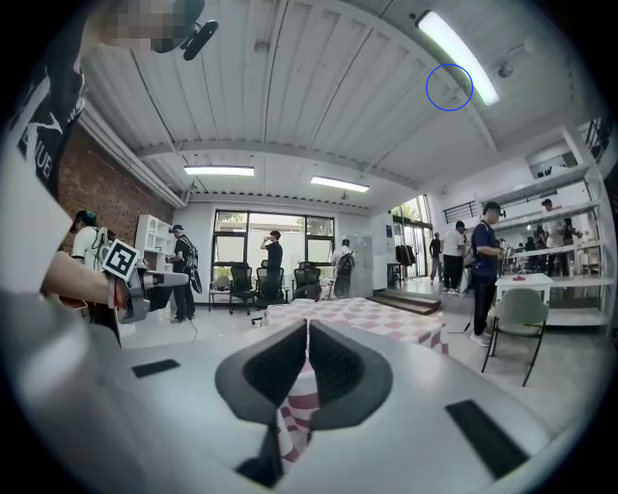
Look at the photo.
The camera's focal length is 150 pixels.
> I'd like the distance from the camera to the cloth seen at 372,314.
Approx. 0.76 m.
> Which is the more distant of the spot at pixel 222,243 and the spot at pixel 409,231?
The spot at pixel 409,231.
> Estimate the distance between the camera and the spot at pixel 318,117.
Approx. 1.51 m.
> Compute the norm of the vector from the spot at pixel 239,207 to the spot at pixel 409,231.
Approx. 5.15 m.
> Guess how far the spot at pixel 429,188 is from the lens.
Approx. 2.60 m.
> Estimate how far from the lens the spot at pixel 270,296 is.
Approx. 2.42 m.
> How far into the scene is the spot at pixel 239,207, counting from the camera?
Approx. 3.65 m.
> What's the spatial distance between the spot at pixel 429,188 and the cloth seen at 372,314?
Approx. 3.38 m.
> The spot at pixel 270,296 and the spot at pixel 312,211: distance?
Approx. 2.73 m.
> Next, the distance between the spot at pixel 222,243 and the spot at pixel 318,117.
Approx. 3.57 m.
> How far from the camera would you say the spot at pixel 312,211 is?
Approx. 4.21 m.
